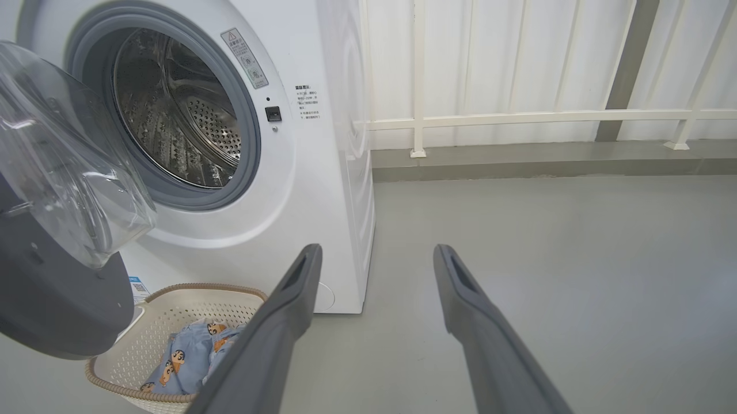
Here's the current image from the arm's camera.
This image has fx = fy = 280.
Input: What depth does the camera see the surface at (330, 24) at?
(a) 38 cm
(b) 27 cm
(c) 19 cm
Output: a
Input: Determine whether the surface at (132, 66) is positioned at a distance of less than 78 cm from the camera.
(a) No
(b) Yes
Output: b
Input: how far the surface at (501, 57) from the surface at (560, 142)
(a) 22 cm
(b) 47 cm
Output: b
Input: Would the surface at (601, 347) be more than 100 cm from the camera in this shot?
(a) No
(b) Yes
Output: a
Input: Along the viewing direction, how far away is the surface at (238, 210)?
(a) 110 cm
(b) 52 cm
Output: b
Input: What's the z-distance of the surface at (337, 121) from the camera?
(a) 42 cm
(b) 83 cm
Output: a
Input: Estimate depth: the surface at (501, 57).
(a) 102 cm
(b) 187 cm
Output: a
Input: How far does the surface at (560, 142) lie from the point of view of this shot?
(a) 60 cm
(b) 42 cm
(c) 85 cm
(d) 121 cm
Output: d
